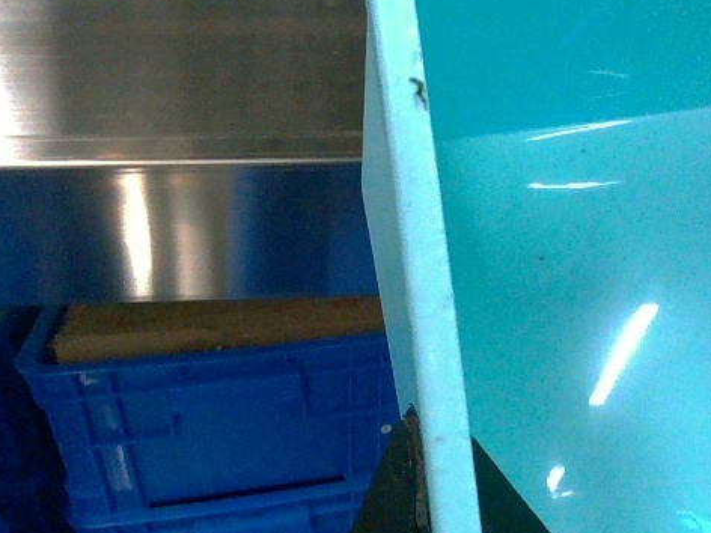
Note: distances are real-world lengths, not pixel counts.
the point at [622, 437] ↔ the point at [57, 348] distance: 45.3cm
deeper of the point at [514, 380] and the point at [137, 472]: the point at [137, 472]
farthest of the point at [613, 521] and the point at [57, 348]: the point at [57, 348]
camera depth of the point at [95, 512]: 48.8cm
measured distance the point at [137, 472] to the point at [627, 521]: 41.7cm
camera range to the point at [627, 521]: 15.4cm
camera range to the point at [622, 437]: 15.8cm
